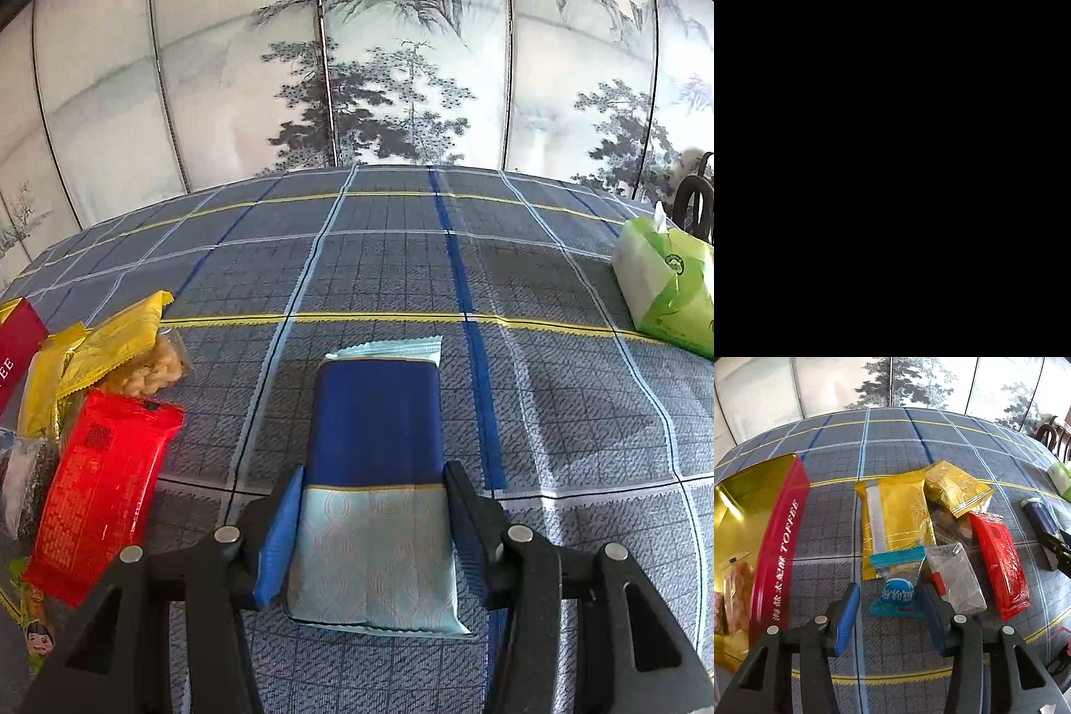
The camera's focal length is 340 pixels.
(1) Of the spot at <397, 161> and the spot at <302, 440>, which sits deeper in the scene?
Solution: The spot at <397, 161>
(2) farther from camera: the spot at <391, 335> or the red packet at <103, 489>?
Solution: The spot at <391, 335>
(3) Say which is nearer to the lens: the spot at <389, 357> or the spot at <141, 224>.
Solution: The spot at <389, 357>
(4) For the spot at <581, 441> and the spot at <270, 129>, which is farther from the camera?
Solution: The spot at <270, 129>
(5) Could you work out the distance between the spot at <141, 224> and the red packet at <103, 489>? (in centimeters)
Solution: 44.1 cm
